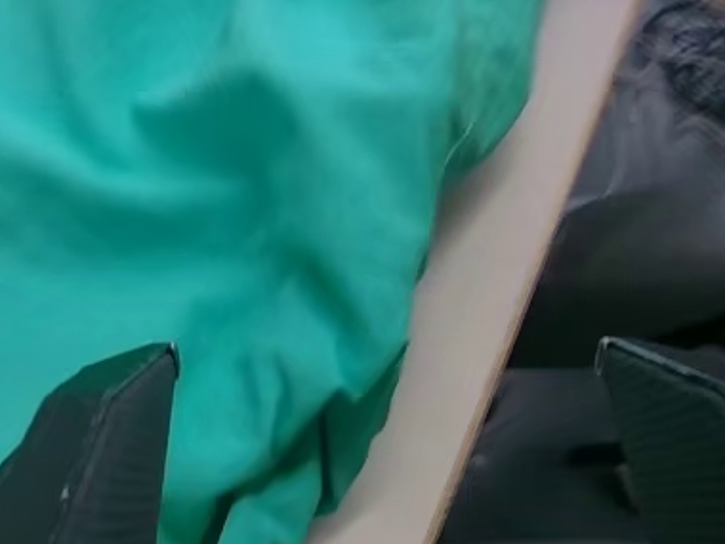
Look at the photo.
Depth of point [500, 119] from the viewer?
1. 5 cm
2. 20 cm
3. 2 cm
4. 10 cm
2. 20 cm

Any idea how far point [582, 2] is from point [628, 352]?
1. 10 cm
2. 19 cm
2. 19 cm

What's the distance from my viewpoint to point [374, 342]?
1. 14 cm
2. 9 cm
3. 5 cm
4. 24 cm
1. 14 cm

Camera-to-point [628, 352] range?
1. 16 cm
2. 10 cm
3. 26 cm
2. 10 cm

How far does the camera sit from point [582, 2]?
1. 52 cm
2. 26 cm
2. 26 cm

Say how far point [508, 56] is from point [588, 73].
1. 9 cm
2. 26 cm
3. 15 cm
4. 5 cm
4. 5 cm

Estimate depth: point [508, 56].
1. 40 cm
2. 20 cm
2. 20 cm

